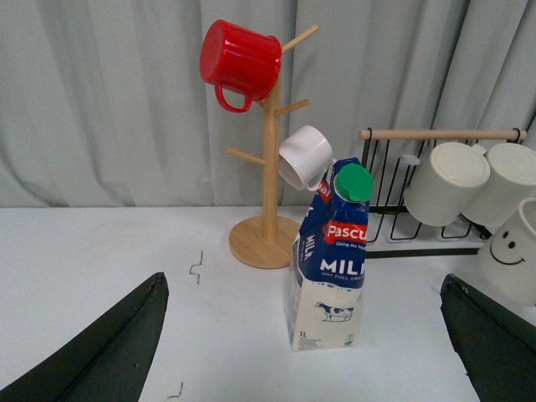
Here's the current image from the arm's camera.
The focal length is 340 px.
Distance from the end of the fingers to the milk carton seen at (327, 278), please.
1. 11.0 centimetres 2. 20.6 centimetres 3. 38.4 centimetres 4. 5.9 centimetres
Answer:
2. 20.6 centimetres
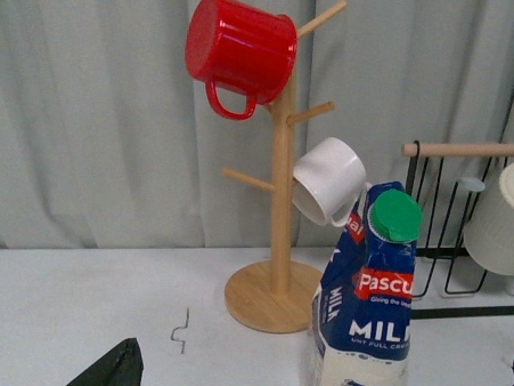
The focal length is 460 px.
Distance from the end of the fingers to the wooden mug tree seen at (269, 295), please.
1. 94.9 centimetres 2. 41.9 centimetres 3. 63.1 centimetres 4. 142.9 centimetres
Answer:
2. 41.9 centimetres
